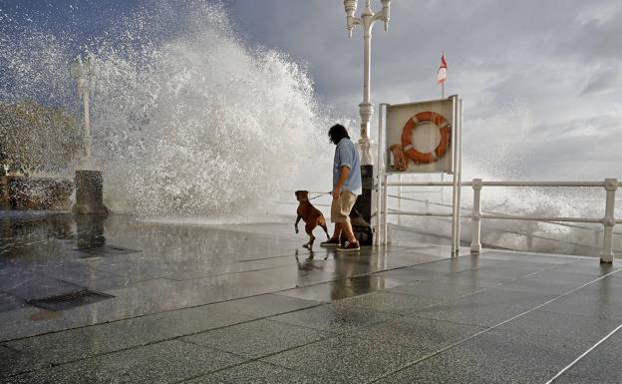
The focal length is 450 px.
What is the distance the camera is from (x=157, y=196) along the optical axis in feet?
49.3

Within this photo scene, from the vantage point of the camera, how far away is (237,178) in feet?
49.5

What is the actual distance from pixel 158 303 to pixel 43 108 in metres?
36.5

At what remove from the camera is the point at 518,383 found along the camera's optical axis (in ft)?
7.48

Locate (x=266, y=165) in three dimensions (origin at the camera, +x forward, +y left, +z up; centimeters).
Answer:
(1593, 158, 96)

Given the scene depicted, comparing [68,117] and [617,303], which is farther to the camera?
[68,117]

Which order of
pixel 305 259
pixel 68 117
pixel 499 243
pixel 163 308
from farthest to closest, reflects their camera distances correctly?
1. pixel 68 117
2. pixel 499 243
3. pixel 305 259
4. pixel 163 308

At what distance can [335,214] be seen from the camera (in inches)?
300

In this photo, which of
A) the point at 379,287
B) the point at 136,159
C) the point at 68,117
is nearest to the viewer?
the point at 379,287

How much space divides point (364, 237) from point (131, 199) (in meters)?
12.9

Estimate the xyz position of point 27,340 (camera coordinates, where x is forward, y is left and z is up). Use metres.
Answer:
(2.93, 1.86, -0.97)

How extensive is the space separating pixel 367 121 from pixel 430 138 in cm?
144

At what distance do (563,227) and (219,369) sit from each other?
25.1 m

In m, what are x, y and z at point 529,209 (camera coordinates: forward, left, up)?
(24.89, -12.16, -1.00)

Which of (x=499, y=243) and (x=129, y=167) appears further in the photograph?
(x=499, y=243)

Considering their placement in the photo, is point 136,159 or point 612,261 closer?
point 612,261

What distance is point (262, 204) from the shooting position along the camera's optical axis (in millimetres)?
16000

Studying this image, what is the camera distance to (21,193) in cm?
2342

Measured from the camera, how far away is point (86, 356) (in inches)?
104

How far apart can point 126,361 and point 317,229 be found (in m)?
11.3

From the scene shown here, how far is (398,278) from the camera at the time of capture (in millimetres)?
5293

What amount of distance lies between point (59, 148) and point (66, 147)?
2.22 feet

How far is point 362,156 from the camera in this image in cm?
862
